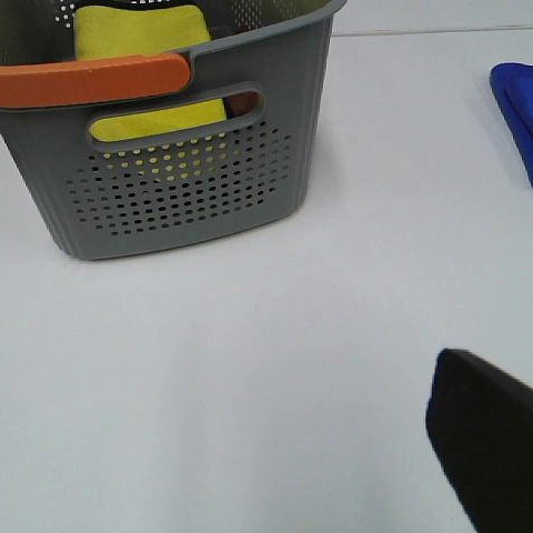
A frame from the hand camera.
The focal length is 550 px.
Current distance from fingertips to the orange handle at (71, 79) (centimetres)?
Answer:
23.9 centimeters
